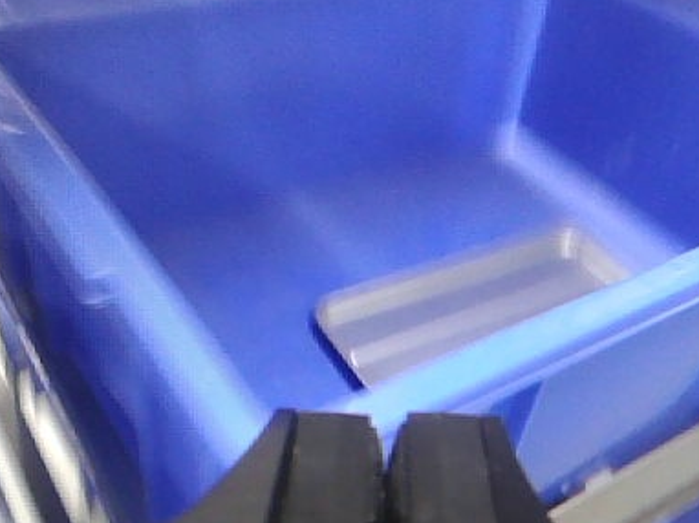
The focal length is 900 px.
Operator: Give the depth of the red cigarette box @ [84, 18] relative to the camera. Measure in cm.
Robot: not in frame
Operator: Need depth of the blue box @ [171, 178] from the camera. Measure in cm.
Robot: 60.4
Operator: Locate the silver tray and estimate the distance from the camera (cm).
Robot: [471, 300], 60.4 centimetres
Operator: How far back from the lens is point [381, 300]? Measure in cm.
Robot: 58.8
